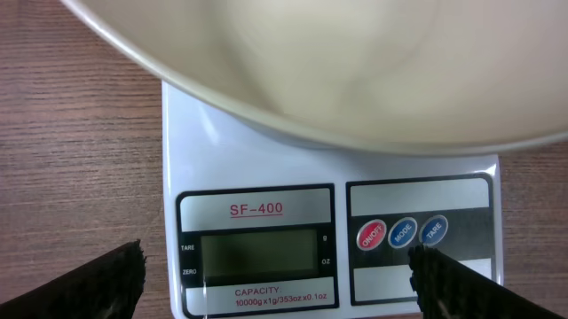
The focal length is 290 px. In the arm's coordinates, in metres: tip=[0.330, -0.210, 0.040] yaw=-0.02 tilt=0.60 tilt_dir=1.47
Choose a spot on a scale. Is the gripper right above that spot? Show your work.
Scale: at (296, 221)
Spot straight below the gripper: (279, 247)
Gap right in the image ≈ 0.008 m
Gap up in the image ≈ 0.011 m
Image right, in the arm's axes = (cos(yaw), sin(yaw)) = (cos(-0.02), sin(-0.02)) = (1.000, -0.020)
Image up, in the arm's axes = (-sin(yaw), cos(yaw)) = (0.020, 1.000)
Move = gap right · image right + gap up · image up = 0.008 · (1.000, -0.020) + 0.011 · (0.020, 1.000) = (0.008, 0.011) m
Target = tip + move = (0.330, -0.210) + (0.008, 0.011) = (0.338, -0.199) m
Length of the move = √(0.008² + 0.011²) = 0.014 m
Lined up (within 0.02 m)? 0.014 < 0.02, so yes
